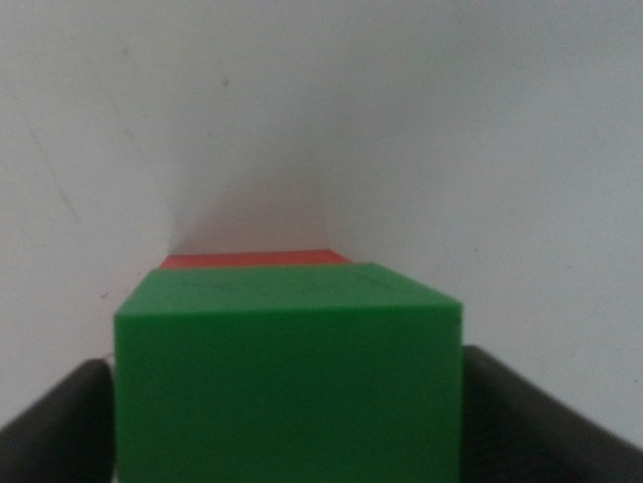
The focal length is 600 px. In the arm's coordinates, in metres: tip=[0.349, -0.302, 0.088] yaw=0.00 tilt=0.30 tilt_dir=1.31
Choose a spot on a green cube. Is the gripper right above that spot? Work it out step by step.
Green cube: at (290, 369)
Going straight down, the gripper lands at: (289, 390)
Error right in the picture ~ -0.002 m
Error up in the picture ~ 0.014 m
Picture right, in the arm's axes = (cos(yaw), sin(yaw)) = (cos(0.00), sin(0.00)) = (1.000, 0.000)
Picture up, in the arm's axes = (-sin(yaw), cos(yaw)) = (0.000, 1.000)
Move = error right * picture right + error up * picture up = -0.002 * (1.000, 0.000) + 0.014 * (0.000, 1.000) = (-0.002, 0.014) m
Target = tip + move = (0.349, -0.302) + (-0.002, 0.014) = (0.347, -0.288) m
Distance to move = sqrt((-0.002)**2 + 0.014**2) = 0.014 m
Lined up (within 0.02 m)? 0.014 < 0.02, so yes
